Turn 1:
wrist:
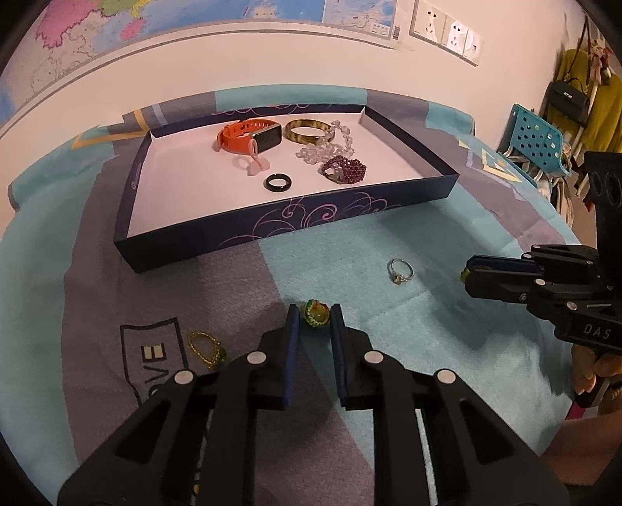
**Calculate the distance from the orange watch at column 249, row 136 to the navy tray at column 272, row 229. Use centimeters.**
About 11.5 cm.

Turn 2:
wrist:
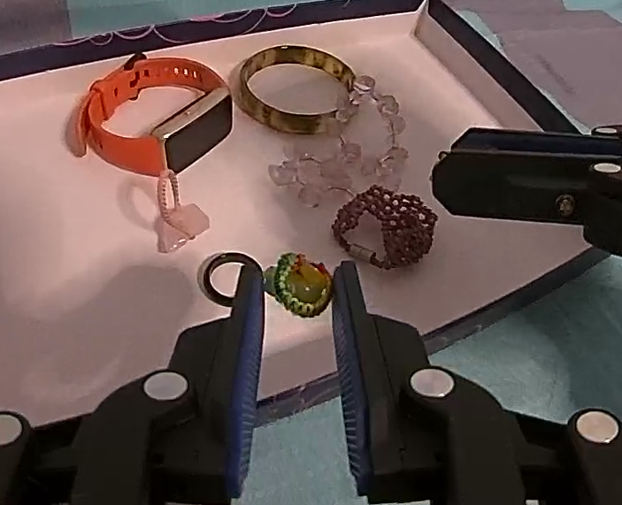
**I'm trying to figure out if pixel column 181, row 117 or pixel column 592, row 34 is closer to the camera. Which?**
Pixel column 181, row 117.

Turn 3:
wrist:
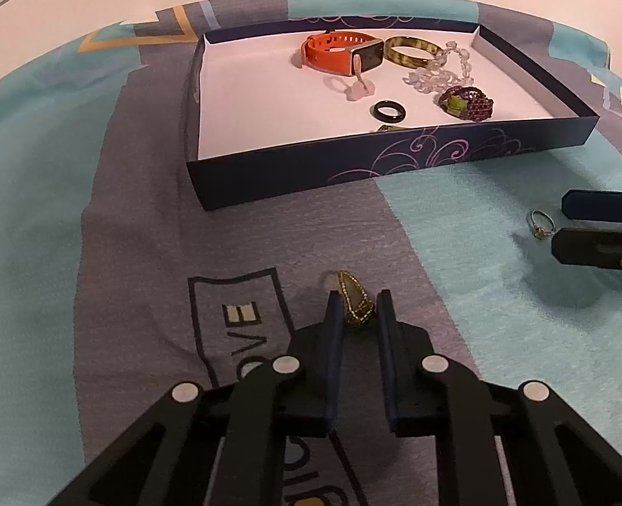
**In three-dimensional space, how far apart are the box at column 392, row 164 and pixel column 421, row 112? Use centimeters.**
About 7.2 cm.

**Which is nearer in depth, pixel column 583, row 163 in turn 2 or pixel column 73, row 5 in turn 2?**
Pixel column 583, row 163 in turn 2.

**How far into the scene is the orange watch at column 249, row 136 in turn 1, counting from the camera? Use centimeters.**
About 20.9 cm.

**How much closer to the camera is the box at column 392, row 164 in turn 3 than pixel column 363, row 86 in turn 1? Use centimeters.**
18.5 cm.

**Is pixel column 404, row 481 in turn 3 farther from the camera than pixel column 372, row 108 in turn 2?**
No.

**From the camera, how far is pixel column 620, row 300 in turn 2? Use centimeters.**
About 21.9 cm.

